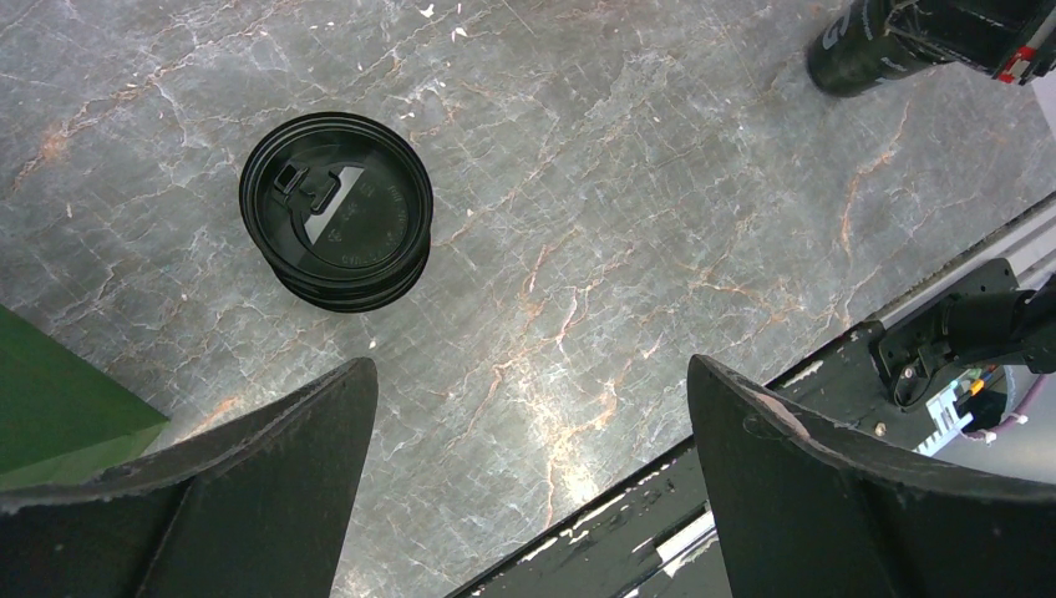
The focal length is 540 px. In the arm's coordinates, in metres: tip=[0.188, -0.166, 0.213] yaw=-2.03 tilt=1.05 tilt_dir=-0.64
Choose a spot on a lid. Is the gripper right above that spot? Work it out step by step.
Lid: pixel (335, 192)
Spot straight below the gripper: (431, 373)
Error right in the picture ≈ -0.060 m
Error up in the picture ≈ 0.093 m
Picture right, in the arm's axes = (cos(yaw), sin(yaw)) = (cos(-2.03), sin(-2.03)) = (-0.443, -0.896)
Picture up, in the arm's axes = (-sin(yaw), cos(yaw)) = (0.896, -0.443)
Move = error right × picture right + error up × picture up = -0.060 × (-0.443, -0.896) + 0.093 × (0.896, -0.443) = (0.110, 0.013) m
Target = tip + move = (0.188, -0.166) + (0.110, 0.013) = (0.298, -0.153) m
Length of the move = √(0.110² + 0.013²) = 0.111 m
Lined up (within 0.02 m)? 0.111 ≥ 0.02, so no
